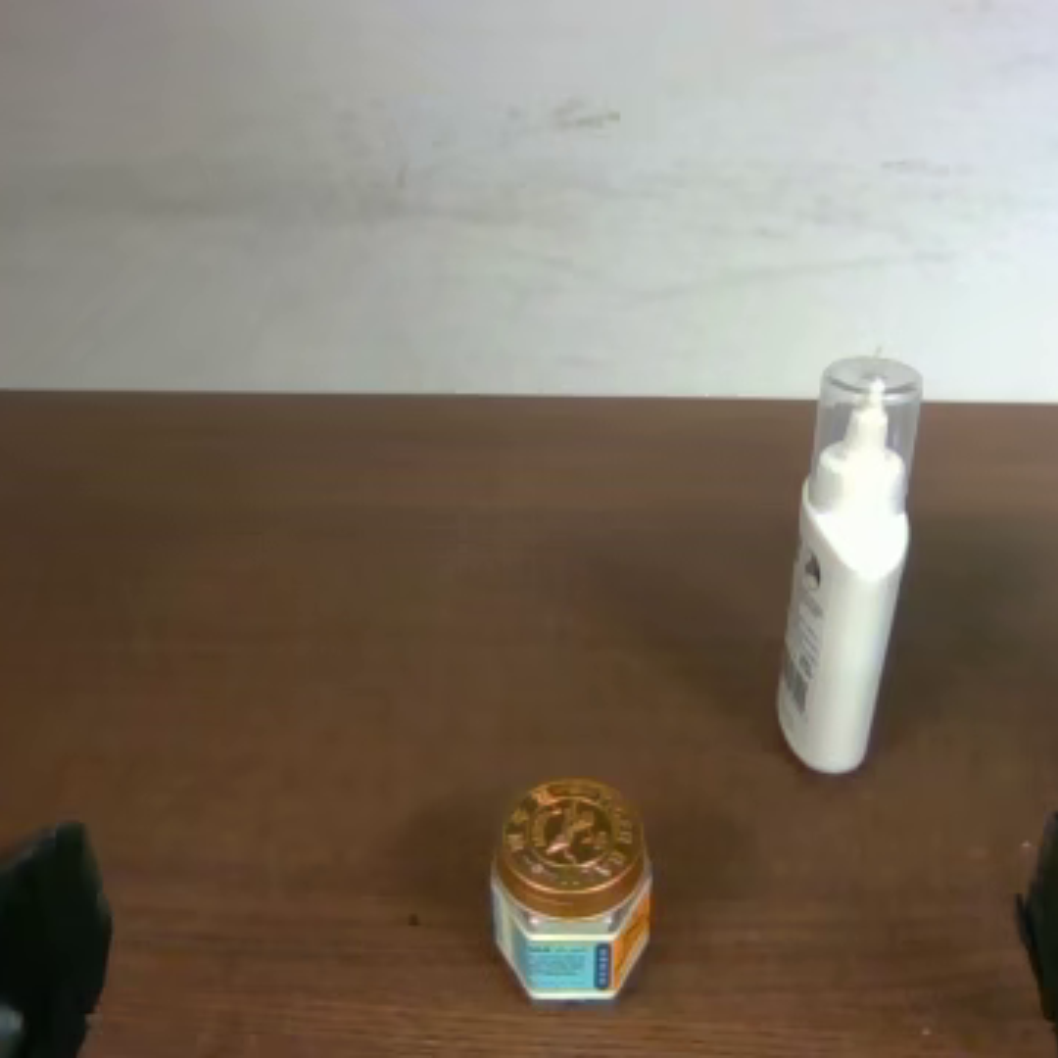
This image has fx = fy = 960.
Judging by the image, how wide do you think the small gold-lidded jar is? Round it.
0.04 m.
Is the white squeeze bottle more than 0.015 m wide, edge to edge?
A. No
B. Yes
B.
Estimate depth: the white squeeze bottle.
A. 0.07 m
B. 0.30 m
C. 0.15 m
B.
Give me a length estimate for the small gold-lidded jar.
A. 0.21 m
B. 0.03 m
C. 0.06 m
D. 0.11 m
C.
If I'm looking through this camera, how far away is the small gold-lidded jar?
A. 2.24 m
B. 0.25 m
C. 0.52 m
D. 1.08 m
B.
